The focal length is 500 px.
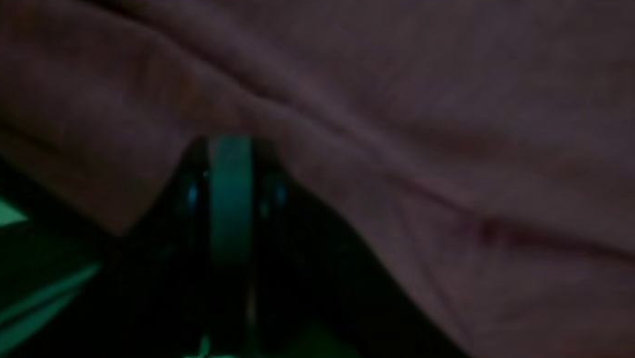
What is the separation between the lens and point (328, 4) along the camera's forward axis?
6.12 inches

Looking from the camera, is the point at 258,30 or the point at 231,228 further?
the point at 258,30

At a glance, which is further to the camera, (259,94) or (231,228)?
(259,94)

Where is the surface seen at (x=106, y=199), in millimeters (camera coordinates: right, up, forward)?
(-70, -7, 159)

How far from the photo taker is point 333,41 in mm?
156

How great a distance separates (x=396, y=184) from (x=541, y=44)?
5.5cm

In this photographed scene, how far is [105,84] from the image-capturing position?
0.154 metres

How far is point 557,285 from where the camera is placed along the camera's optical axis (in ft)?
0.518

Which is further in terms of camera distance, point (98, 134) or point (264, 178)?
point (98, 134)

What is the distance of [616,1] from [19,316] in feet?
0.922

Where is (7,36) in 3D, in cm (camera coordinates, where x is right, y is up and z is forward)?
(-10.2, 4.7, 15.5)

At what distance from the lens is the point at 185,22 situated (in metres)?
0.156

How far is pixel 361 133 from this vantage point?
0.516ft

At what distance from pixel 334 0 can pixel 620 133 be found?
88 millimetres

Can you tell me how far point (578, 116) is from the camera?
15.4cm

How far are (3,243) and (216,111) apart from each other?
0.637 feet

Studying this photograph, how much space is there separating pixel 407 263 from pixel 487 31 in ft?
0.232

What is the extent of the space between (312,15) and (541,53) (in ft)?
0.214

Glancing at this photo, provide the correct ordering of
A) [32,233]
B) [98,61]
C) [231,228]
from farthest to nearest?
1. [32,233]
2. [98,61]
3. [231,228]

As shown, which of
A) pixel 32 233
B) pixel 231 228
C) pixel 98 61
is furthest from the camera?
pixel 32 233

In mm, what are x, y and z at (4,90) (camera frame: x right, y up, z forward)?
(-104, 30, 156)

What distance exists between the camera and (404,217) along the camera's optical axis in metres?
0.158

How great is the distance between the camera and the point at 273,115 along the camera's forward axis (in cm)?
15.6
